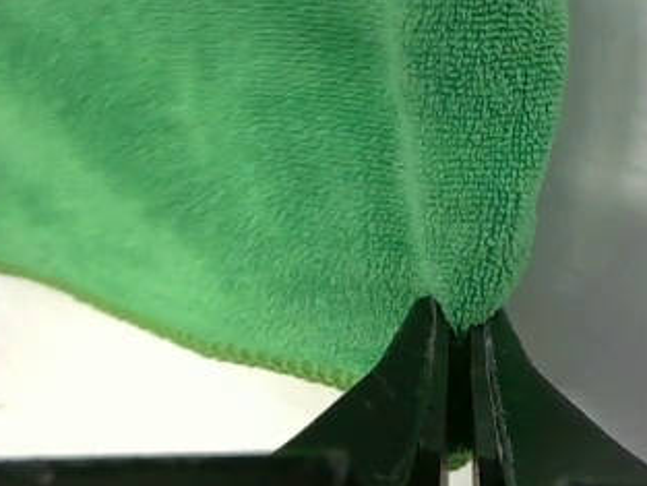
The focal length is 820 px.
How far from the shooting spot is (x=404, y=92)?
136 millimetres

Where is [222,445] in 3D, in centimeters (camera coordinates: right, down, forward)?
(-2.5, 5.2, 21.6)

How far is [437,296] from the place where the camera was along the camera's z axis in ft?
0.450

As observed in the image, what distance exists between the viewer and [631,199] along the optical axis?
0.443 ft

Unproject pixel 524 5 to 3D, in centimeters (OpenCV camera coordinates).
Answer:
(3.1, -3.7, 12.2)

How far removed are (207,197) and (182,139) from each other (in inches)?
0.52

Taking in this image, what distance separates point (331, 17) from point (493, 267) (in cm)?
5.5

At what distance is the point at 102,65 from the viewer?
0.612 feet

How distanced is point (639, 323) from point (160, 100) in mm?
109

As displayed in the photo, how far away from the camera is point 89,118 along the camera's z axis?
0.194m

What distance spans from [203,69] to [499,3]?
0.070 metres

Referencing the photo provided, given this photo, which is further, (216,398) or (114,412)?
(114,412)

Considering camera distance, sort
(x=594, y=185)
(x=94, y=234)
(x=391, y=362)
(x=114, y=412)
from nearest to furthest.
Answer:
(x=391, y=362) → (x=594, y=185) → (x=94, y=234) → (x=114, y=412)

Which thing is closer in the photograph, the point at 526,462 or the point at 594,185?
the point at 526,462

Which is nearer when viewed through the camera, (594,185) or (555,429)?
(555,429)

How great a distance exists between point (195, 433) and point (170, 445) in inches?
0.45

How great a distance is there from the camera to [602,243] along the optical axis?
0.460ft

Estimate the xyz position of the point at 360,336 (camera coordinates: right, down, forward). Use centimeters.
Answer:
(0.8, 1.9, 16.4)

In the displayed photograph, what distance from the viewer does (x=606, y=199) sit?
5.43 inches

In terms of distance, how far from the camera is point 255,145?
16.8cm

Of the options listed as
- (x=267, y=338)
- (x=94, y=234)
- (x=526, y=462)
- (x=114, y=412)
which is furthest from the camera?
(x=114, y=412)

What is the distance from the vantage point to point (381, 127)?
0.148 m
